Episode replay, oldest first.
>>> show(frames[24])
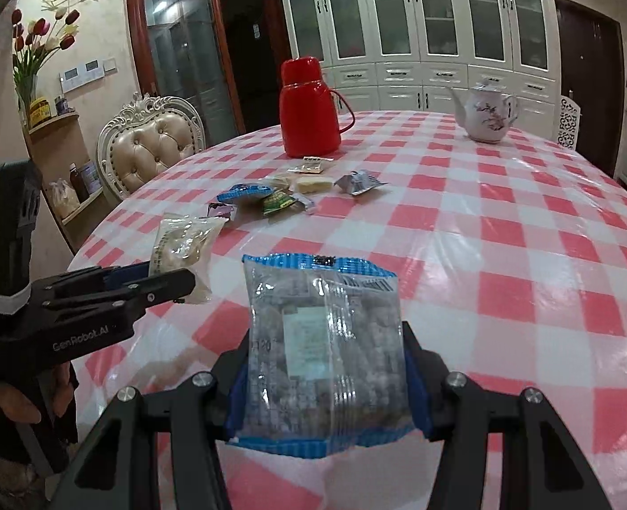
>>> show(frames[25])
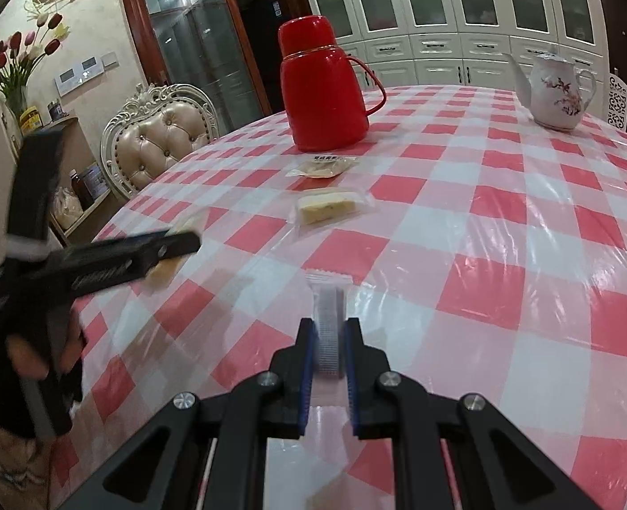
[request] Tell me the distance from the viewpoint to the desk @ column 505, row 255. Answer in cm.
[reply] Around 16.8 cm.
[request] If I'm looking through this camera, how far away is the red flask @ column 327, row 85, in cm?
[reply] Around 36.0 cm.
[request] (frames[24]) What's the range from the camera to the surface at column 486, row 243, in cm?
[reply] Around 25.3 cm.
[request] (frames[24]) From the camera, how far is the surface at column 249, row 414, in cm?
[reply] Around 7.6 cm.
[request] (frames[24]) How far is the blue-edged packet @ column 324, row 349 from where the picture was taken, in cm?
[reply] Around 8.5 cm.
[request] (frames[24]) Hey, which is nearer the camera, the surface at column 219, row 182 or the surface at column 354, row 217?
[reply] The surface at column 354, row 217.
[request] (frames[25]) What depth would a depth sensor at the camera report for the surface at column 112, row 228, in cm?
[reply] Around 49.9 cm.
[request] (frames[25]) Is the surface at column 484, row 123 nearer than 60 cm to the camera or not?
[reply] Yes.
